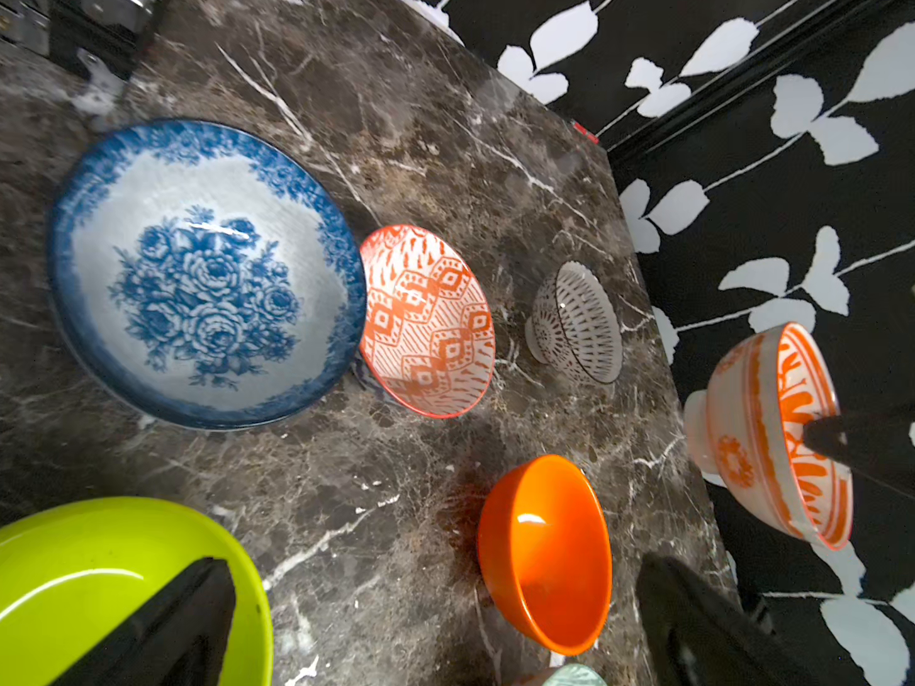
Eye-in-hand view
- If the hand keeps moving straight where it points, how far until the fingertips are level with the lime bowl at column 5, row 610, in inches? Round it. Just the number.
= 1
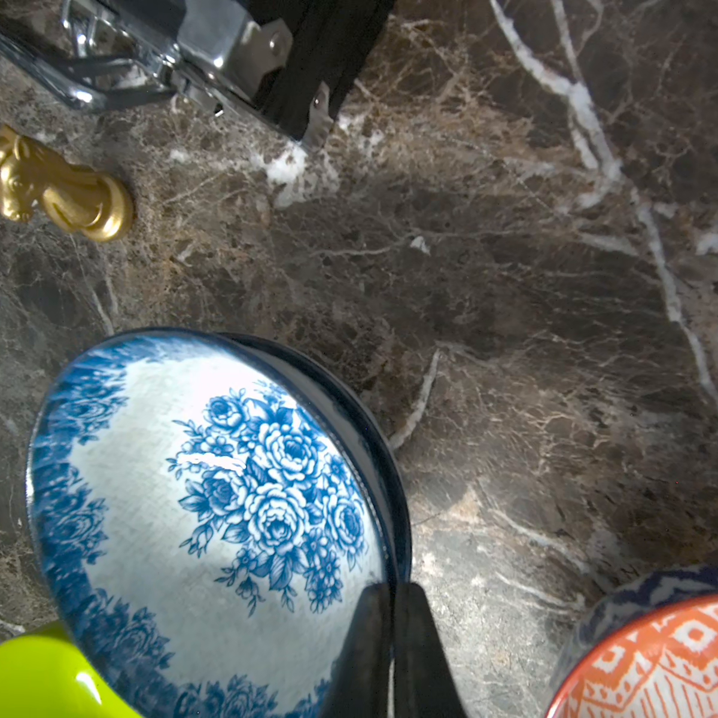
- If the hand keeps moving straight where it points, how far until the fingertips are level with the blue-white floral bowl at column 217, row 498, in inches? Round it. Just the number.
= 2
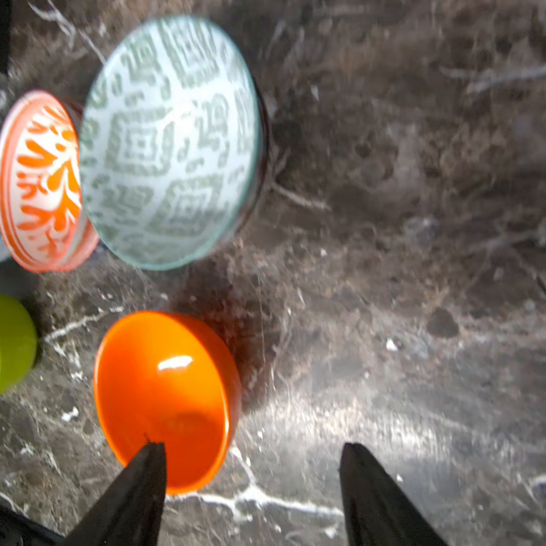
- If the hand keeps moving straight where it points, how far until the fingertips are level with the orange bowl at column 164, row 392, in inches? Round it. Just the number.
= 5
